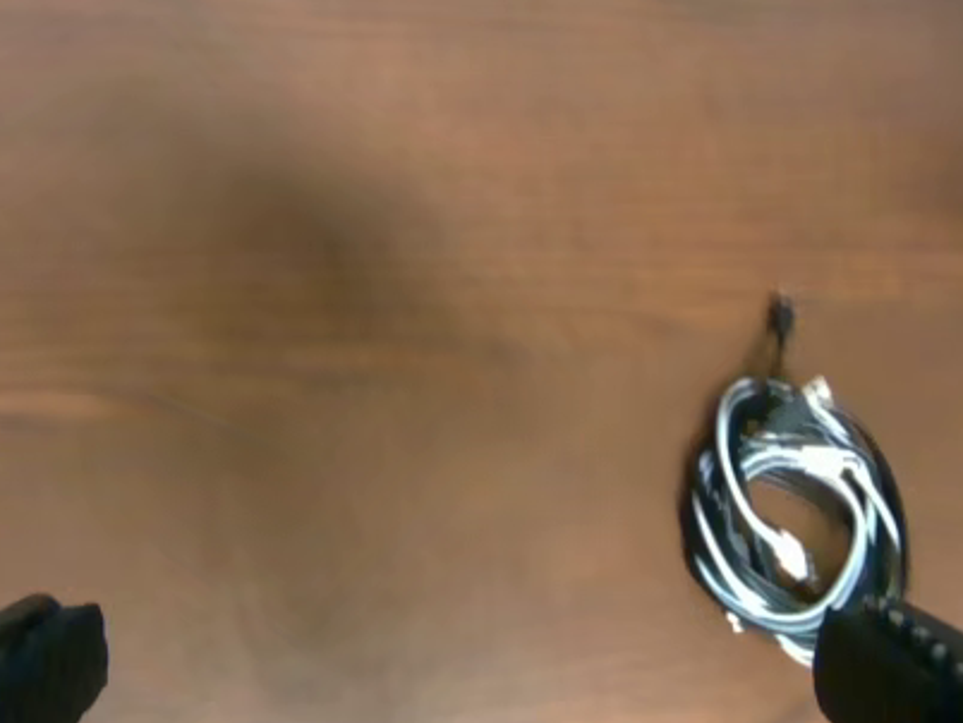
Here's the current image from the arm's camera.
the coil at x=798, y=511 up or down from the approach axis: down
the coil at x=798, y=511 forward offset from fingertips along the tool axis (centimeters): 24
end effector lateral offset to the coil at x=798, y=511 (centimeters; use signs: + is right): 16
